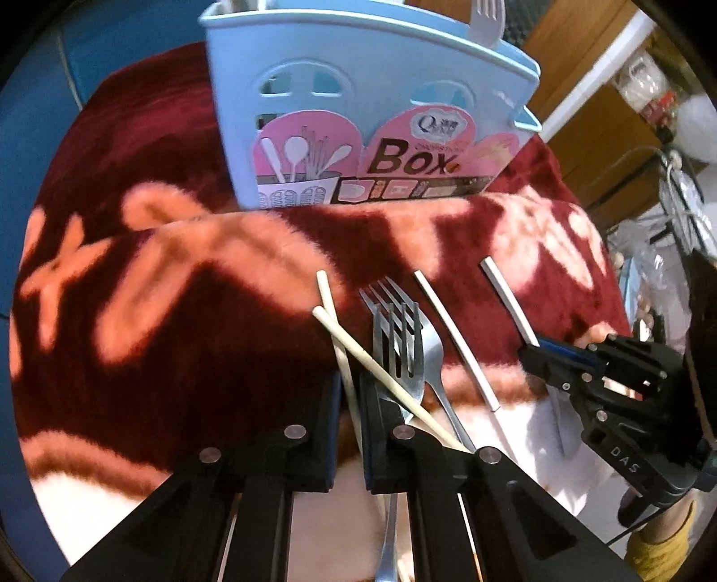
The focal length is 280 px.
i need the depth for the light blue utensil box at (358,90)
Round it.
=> 3 inches
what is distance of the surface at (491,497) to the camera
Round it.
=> 2 inches
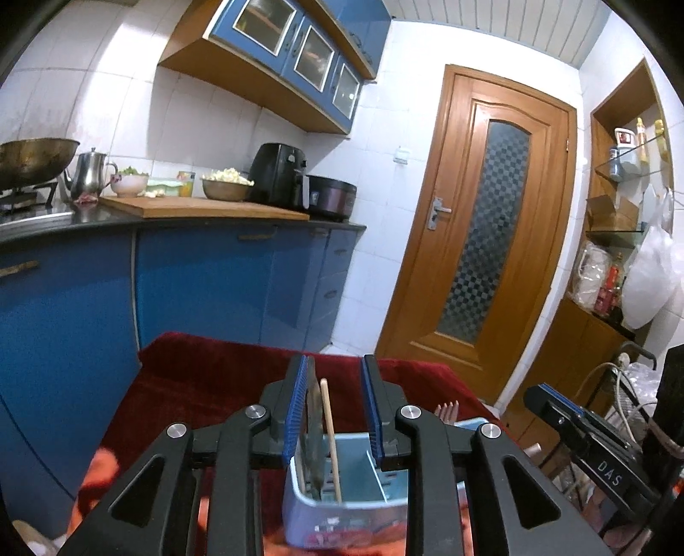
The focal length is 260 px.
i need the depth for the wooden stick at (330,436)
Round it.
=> 7 inches
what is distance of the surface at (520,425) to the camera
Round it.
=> 37 inches
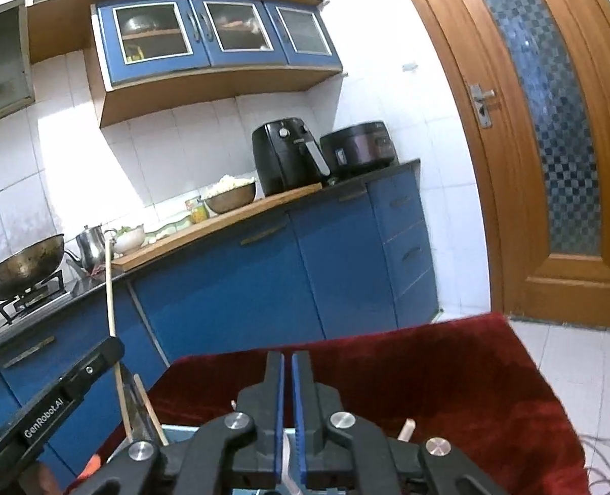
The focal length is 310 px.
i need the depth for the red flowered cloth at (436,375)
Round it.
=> 12 inches
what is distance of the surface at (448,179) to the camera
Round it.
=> 49 inches
